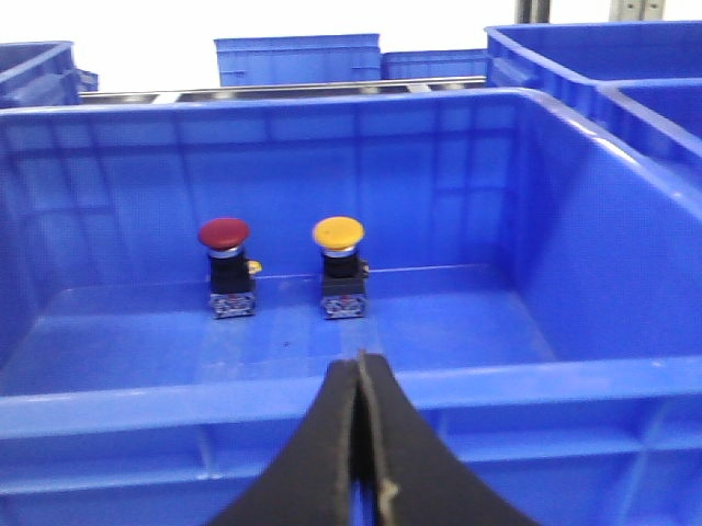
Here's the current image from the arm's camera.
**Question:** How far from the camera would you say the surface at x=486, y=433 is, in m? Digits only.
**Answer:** 0.167

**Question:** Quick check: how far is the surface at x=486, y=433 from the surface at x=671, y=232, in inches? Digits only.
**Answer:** 6.3

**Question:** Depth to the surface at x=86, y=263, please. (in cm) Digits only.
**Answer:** 47.2

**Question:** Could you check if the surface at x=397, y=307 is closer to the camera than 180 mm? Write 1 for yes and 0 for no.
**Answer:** 0

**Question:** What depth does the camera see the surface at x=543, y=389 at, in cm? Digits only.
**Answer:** 15.2

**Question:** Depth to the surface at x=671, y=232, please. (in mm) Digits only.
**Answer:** 260

